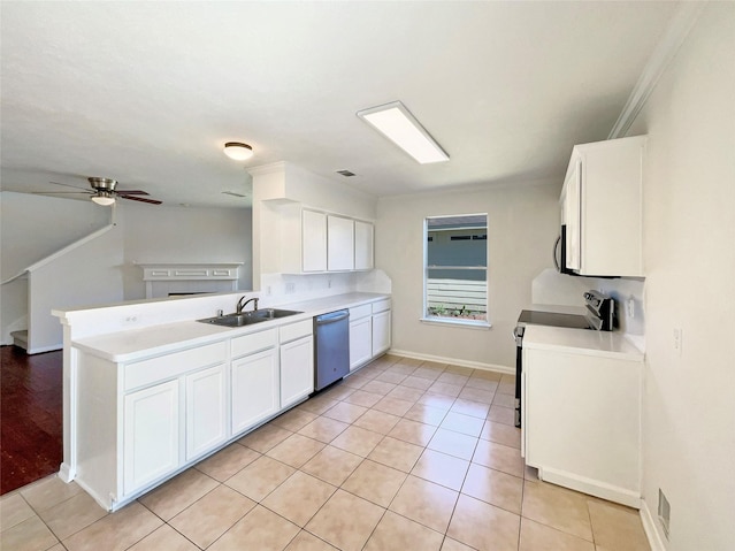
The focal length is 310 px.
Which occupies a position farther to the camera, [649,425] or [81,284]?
[81,284]

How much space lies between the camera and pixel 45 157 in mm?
2974

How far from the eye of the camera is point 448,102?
194cm

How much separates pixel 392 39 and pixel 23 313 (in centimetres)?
732

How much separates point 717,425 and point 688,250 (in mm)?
673

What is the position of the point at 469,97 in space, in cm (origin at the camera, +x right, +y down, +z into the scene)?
(63, -109, 188)

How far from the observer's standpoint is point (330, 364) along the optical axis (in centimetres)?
348

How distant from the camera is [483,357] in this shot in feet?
13.8

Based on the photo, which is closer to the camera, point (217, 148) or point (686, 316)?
point (686, 316)

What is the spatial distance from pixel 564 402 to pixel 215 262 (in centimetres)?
650

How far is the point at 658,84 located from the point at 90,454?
12.9ft

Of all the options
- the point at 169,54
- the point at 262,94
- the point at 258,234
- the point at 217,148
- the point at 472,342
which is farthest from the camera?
the point at 472,342

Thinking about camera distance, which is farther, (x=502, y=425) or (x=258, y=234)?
(x=258, y=234)

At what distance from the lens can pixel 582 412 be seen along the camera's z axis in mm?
1969

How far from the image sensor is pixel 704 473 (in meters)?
1.13

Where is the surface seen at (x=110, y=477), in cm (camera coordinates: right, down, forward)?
(-152, 120, 184)

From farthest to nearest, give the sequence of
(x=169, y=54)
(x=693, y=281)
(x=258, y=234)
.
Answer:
1. (x=258, y=234)
2. (x=169, y=54)
3. (x=693, y=281)

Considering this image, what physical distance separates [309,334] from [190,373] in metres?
1.27

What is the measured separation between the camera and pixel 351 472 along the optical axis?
218 cm

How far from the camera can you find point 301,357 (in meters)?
3.11

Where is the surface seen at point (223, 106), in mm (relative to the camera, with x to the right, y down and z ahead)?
(-922, -1085, 1981)

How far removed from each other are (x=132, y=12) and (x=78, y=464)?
267 cm

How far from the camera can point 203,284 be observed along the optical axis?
639cm
